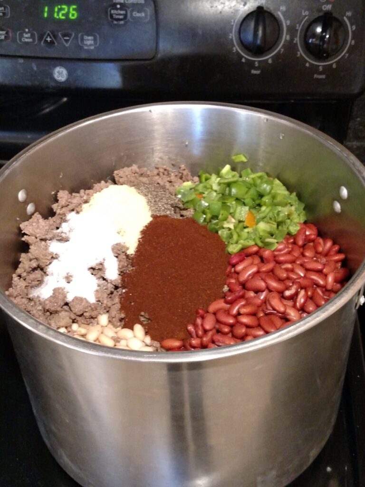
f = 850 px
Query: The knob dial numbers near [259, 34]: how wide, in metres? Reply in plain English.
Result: Something like 0.07 meters.
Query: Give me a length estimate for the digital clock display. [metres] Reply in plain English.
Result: Approximately 0.04 meters.
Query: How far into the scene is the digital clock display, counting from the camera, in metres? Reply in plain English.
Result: 1.02 meters, roughly.
